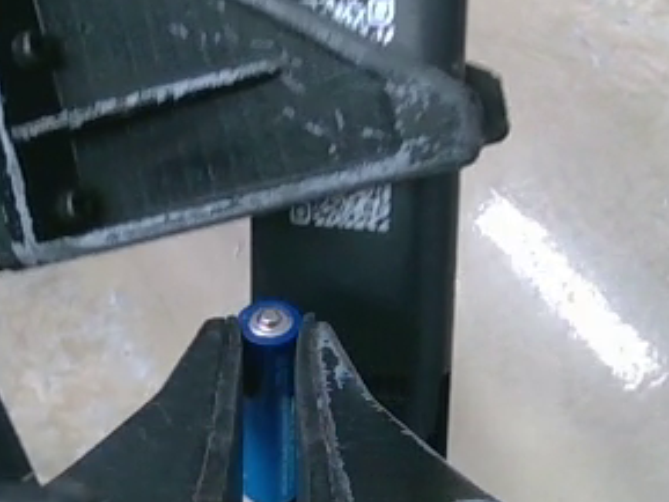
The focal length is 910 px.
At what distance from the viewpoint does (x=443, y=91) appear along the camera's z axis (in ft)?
0.481

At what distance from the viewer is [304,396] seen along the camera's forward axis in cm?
11.0

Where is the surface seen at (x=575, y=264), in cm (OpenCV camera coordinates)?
(9.7, 0.6, 37.6)

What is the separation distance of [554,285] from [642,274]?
0.034m

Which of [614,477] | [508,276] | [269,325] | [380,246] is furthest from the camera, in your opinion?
[508,276]

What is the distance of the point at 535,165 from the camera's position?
0.397 meters

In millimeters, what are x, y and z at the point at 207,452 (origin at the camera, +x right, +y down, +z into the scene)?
(-13, 20, 90)

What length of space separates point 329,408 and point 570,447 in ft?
0.889

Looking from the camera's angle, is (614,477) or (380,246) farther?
(614,477)

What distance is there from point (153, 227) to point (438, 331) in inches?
2.13

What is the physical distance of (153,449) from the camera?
9.0 centimetres

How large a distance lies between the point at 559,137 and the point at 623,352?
98mm

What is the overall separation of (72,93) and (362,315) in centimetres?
6.7

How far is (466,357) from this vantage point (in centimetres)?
37.9

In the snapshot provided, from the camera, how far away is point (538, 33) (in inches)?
16.49

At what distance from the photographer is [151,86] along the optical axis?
0.522 feet

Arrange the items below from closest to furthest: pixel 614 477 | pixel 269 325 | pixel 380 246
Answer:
pixel 269 325
pixel 380 246
pixel 614 477

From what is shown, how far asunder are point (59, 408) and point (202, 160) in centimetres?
31.4

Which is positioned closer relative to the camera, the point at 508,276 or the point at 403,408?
the point at 403,408

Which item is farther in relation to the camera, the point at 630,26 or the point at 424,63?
the point at 630,26

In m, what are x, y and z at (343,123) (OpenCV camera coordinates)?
(0.001, -0.021, 0.151)

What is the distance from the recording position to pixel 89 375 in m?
0.440

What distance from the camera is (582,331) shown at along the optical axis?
36.6cm
